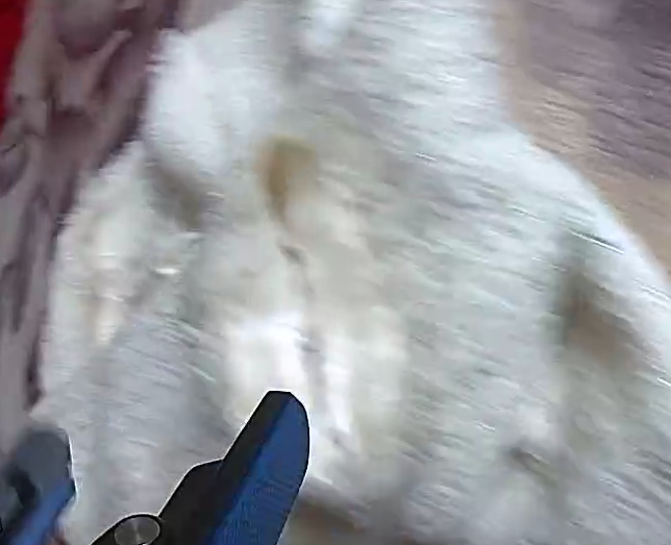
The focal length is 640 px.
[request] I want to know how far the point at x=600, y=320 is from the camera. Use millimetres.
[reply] The depth is 186 millimetres.
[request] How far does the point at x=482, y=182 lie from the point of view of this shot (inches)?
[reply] It's 8.4 inches away.
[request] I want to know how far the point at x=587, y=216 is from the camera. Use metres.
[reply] 0.195 metres, roughly.
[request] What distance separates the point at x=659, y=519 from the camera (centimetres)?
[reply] About 16.7 centimetres from the camera.
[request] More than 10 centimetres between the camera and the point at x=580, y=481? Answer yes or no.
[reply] Yes.
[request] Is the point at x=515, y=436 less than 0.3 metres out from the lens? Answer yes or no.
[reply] Yes.
